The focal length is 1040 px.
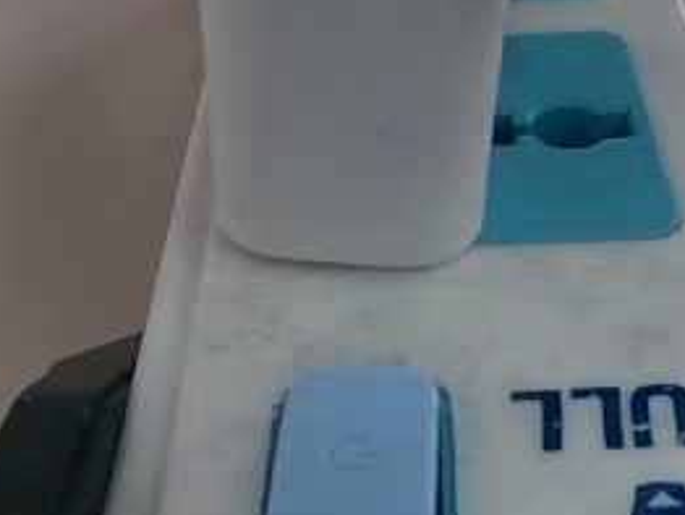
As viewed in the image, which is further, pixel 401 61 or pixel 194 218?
pixel 194 218

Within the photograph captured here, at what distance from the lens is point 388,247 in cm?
8.5

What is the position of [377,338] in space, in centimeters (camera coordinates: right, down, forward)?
(0.3, 0.6, 8.2)

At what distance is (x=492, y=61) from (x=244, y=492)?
0.04m

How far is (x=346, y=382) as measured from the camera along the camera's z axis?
0.07m

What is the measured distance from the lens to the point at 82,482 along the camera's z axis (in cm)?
7.4

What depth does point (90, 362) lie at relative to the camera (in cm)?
9.0

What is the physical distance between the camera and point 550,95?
101 millimetres

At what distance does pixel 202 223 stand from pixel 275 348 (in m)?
0.02

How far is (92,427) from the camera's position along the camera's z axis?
80mm

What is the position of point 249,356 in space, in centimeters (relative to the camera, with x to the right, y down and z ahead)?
(-0.7, 0.8, 8.1)

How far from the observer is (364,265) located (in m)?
0.09

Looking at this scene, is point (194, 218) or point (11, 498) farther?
point (194, 218)

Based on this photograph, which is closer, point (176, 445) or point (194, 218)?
point (176, 445)

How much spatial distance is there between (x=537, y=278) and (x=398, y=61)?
0.073 ft

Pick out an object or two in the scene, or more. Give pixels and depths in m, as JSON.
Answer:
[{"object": "free blue socket", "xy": [579, 137], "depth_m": 0.102}, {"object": "blue switch", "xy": [359, 495], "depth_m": 0.068}]

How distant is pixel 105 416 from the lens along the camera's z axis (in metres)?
0.08
